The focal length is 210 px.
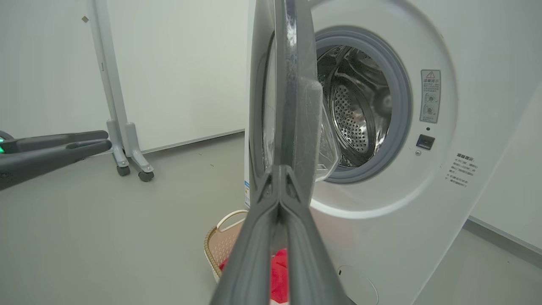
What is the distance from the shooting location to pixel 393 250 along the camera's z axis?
1.318 ft

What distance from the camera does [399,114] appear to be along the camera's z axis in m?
0.34

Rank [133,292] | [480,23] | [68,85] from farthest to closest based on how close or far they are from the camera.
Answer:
[68,85] > [133,292] > [480,23]

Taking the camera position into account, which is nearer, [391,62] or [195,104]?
[391,62]

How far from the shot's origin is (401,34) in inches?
12.12

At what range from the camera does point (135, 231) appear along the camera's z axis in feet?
2.23

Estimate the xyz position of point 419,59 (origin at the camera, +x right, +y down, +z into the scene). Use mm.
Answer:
(224, -164, 303)

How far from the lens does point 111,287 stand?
50.8cm

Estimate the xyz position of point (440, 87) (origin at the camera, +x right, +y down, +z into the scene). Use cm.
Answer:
(24.9, -11.8, 29.4)

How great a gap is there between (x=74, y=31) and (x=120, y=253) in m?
0.82

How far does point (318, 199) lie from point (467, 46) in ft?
1.25

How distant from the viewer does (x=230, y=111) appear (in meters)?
1.20

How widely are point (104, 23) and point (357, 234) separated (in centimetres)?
110.4

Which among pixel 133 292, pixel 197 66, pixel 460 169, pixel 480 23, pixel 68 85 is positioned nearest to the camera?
pixel 480 23

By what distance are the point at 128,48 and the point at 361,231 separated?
1.05 metres

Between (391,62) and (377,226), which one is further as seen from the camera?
(377,226)

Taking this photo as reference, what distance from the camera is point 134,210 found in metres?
0.77

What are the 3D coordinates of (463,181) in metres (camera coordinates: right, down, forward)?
(0.282, 0.019, 0.292)

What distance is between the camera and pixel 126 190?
0.87 metres

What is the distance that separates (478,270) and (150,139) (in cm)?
135.3

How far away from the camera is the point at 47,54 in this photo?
0.70 m

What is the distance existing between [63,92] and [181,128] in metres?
0.46

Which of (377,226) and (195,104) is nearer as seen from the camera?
(377,226)
